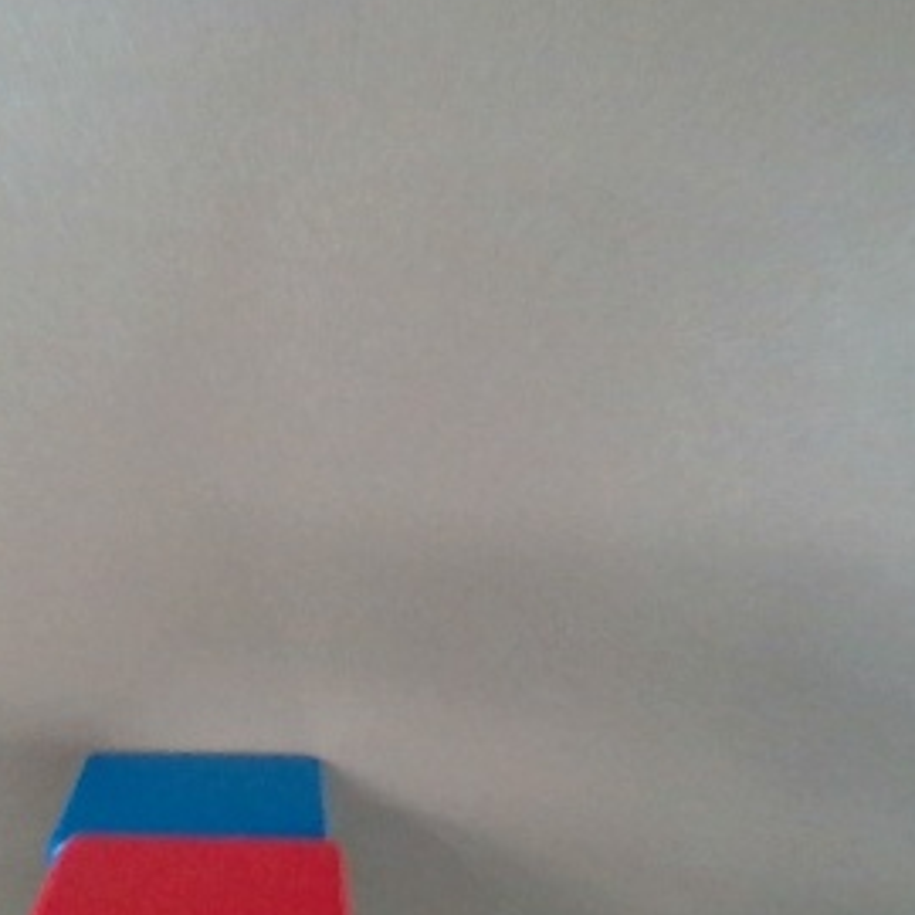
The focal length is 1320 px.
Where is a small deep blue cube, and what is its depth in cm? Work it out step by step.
Pixel: (184, 794)
Endpoints: (62, 807), (322, 787)
Apparent span = √((322 − 62)² + (807 − 787)²) = 261 px
True span ≈ 5.0 cm
Depth = focal length × true span ÷ apparent span = 1320 × 5.0 ÷ 261 = 25.3 cm
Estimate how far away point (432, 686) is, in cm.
27.2
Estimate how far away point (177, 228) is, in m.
0.25
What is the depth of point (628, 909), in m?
0.28
